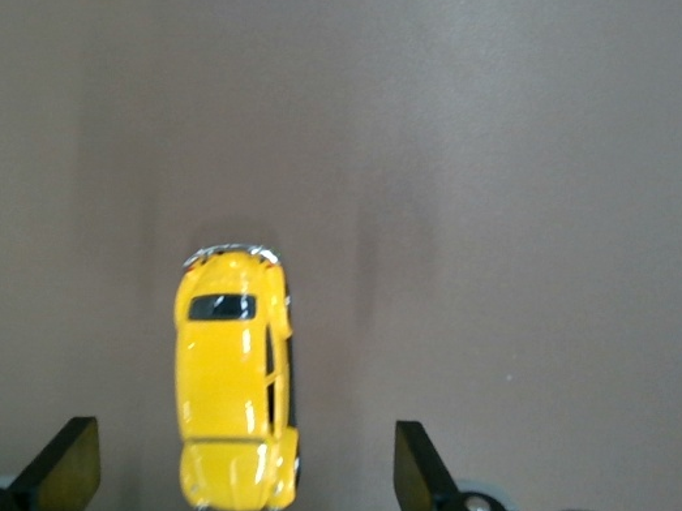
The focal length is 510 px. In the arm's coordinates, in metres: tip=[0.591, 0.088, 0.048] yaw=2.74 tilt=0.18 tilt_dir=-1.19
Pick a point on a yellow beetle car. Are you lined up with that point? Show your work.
Yellow beetle car: pixel (234, 373)
Going straight down, the gripper lands at: (258, 419)
Error right in the picture ≈ -0.008 m
Error up in the picture ≈ 0.016 m
Picture right, in the arm's axes = (cos(yaw), sin(yaw)) = (cos(2.74), sin(2.74)) = (-0.920, 0.391)
Picture up, in the arm's axes = (-sin(yaw), cos(yaw)) = (-0.391, -0.920)
Move = error right · picture right + error up · picture up = -0.008 · (-0.920, 0.391) + 0.016 · (-0.391, -0.920) = (0.001, -0.018) m
New position = tip + move = (0.591, 0.088) + (0.001, -0.018) = (0.592, 0.070) m
Distance to move = √(0.001² + (-0.018)²) = 0.018 m
Lined up (within 0.02 m)? 0.018 < 0.02, so yes
